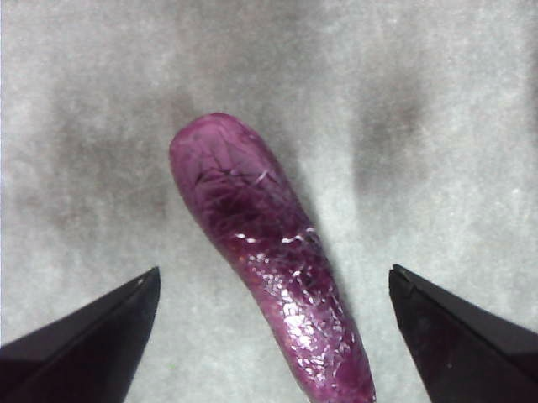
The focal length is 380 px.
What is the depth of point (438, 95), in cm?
18.4
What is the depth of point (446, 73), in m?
0.184
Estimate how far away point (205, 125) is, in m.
0.141
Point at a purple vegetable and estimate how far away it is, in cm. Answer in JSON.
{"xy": [265, 253], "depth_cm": 14.1}
